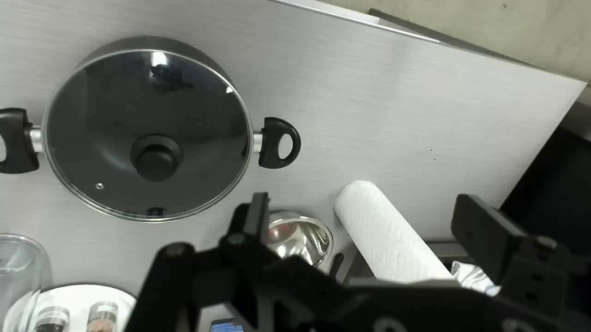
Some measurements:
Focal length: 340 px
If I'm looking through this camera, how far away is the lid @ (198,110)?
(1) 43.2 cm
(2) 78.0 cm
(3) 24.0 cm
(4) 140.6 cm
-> 1
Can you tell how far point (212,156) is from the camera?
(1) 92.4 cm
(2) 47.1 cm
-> 2
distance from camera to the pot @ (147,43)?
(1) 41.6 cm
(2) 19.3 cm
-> 1
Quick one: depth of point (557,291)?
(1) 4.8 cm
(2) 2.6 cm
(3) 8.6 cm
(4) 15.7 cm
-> 3
